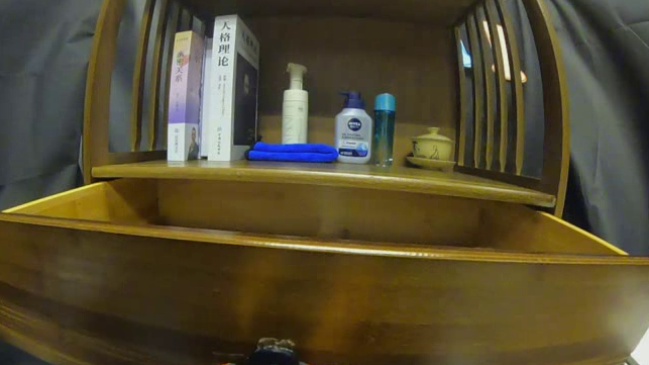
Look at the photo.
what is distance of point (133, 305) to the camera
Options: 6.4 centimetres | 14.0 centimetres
14.0 centimetres

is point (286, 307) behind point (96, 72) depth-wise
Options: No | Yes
No

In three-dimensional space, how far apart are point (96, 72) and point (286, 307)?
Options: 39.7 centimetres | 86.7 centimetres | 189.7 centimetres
39.7 centimetres

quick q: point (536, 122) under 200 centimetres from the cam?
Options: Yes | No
Yes

